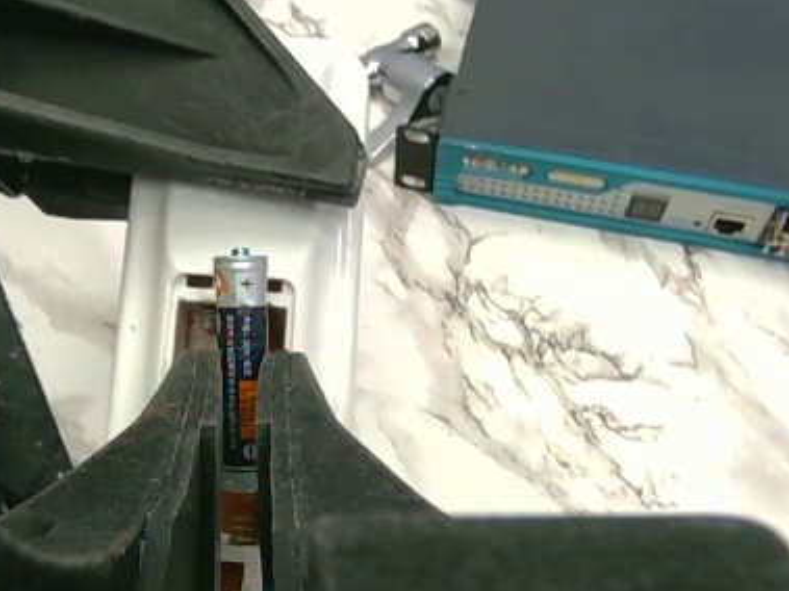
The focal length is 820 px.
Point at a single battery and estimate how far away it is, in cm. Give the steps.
Pixel: (240, 302)
Edges: (241, 248), (241, 542)
Span in pixels = 542 - 248 = 294 px
Physical span ≈ 5.1 cm
Distance from the camera = focal length × physical span / span in pixels = 820 × 5.1 / 294 = 14.2 cm
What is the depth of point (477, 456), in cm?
32.9
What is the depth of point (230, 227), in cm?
16.1
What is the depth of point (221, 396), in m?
0.135
